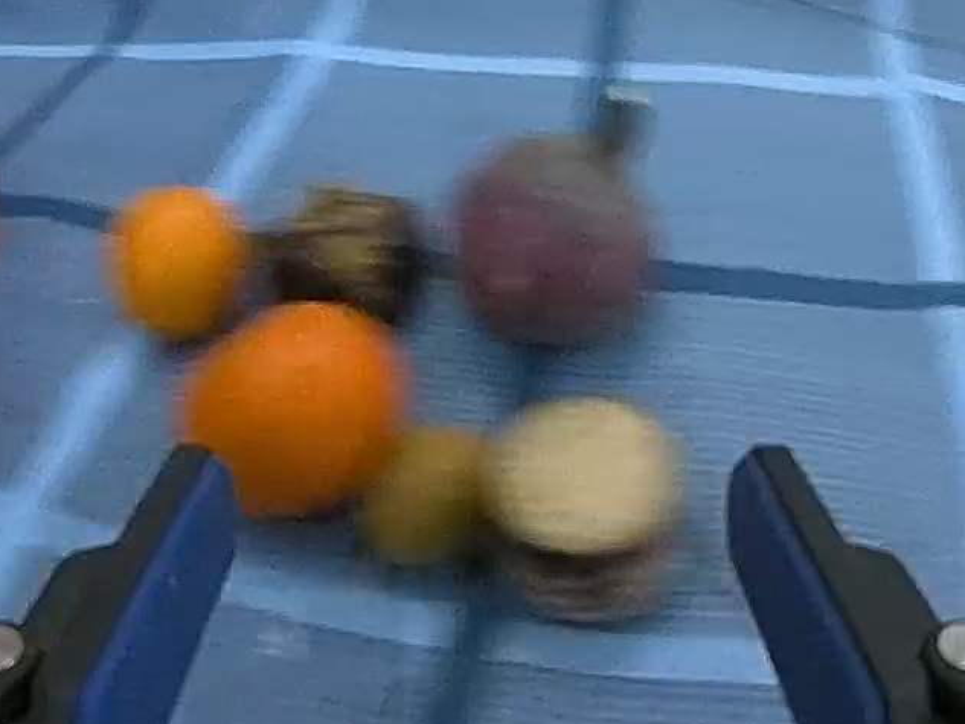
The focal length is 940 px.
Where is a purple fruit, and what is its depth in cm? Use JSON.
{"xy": [557, 252], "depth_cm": 19.7}
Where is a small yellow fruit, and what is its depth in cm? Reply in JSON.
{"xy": [421, 514], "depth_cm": 16.9}
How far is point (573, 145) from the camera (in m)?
0.21
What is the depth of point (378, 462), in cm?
17.4
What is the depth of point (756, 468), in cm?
10.7
